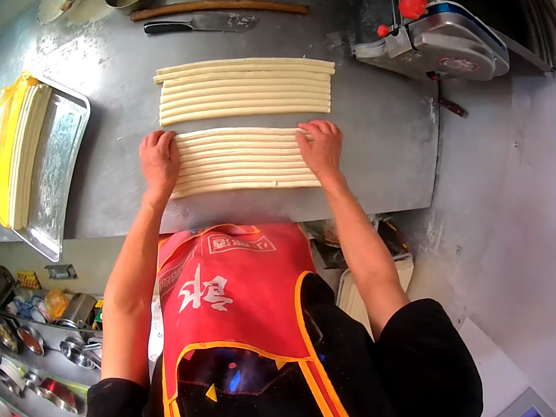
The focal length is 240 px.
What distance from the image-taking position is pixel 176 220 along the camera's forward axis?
56.7 cm

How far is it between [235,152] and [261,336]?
0.420 metres

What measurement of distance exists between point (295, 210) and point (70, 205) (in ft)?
2.103

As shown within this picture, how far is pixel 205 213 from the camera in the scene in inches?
23.03

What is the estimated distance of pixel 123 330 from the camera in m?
0.250

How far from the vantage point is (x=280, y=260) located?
404 mm

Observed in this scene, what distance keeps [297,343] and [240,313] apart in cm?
7.3

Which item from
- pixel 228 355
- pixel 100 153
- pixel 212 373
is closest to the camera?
pixel 212 373

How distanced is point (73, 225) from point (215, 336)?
625mm

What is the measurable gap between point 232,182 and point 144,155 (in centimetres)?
21.8

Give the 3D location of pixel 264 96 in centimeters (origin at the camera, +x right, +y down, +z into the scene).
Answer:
(-3.2, -25.5, 50.6)

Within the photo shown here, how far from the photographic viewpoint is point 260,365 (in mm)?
210

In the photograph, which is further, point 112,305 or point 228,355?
point 112,305

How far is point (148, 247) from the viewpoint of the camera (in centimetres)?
38.2

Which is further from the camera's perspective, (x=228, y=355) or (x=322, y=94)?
(x=322, y=94)

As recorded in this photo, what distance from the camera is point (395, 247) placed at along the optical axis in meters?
0.899

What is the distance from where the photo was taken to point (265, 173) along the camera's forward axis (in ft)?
1.871

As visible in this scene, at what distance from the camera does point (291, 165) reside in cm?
57.8

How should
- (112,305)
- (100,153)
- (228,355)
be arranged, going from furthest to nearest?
1. (100,153)
2. (112,305)
3. (228,355)

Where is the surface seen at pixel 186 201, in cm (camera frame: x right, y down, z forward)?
(-22.4, -1.6, 55.9)

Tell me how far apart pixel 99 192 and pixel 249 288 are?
475 millimetres

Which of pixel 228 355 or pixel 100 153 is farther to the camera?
pixel 100 153

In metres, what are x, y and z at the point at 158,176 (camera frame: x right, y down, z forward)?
(-0.237, -0.064, 0.434)
